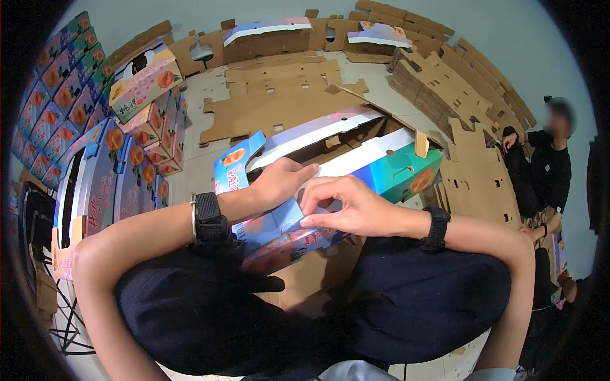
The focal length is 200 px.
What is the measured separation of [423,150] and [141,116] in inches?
27.44

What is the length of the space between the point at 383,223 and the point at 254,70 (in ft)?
3.36

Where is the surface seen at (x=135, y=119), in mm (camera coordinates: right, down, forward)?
(-511, -201, 389)

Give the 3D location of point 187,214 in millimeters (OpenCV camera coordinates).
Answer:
(-116, 27, 164)

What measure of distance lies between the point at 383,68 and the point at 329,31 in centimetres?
42.7

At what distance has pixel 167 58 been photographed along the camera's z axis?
374mm

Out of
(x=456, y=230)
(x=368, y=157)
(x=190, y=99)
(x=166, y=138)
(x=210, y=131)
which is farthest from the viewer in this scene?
(x=190, y=99)

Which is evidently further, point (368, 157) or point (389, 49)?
point (389, 49)

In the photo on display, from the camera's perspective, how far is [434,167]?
0.30m

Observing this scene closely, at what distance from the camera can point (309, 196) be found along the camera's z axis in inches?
9.08

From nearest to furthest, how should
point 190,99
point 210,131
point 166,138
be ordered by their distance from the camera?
point 166,138, point 210,131, point 190,99

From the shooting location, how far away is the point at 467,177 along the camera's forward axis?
24.73 inches

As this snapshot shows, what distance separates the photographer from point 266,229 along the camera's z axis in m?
0.25

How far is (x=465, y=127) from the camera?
2.292ft

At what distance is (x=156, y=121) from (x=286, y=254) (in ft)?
1.87

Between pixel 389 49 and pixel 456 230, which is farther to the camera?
pixel 389 49

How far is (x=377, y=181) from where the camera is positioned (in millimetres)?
274

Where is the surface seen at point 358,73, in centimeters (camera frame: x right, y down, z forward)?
(31.7, -68.1, 100.4)

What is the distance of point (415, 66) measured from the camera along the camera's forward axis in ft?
2.81

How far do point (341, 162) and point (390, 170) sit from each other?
0.264ft

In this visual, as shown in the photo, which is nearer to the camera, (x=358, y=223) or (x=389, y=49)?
(x=358, y=223)

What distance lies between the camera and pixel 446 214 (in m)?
0.18

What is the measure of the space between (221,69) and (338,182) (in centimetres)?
113.7
